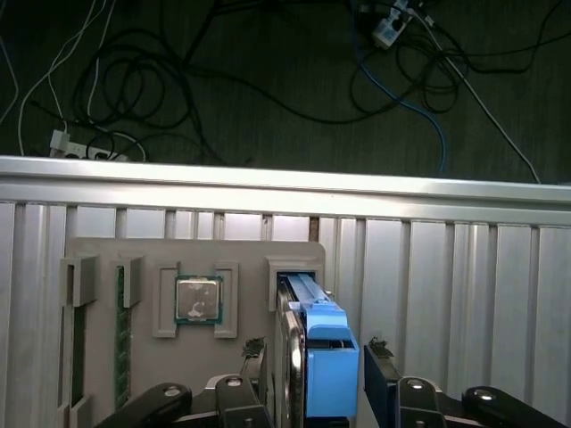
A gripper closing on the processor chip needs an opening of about 33 mm.
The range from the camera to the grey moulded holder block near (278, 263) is 261 mm.
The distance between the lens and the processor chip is 270 mm.
